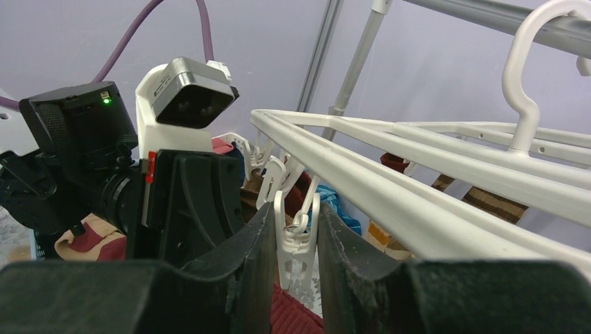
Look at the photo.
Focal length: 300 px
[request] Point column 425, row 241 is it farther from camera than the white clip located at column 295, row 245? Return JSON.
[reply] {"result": false}
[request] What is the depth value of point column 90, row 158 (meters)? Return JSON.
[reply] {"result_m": 0.229}
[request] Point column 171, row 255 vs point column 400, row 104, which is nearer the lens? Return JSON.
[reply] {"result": "point column 171, row 255"}
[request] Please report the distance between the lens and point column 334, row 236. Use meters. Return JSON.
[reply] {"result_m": 0.097}
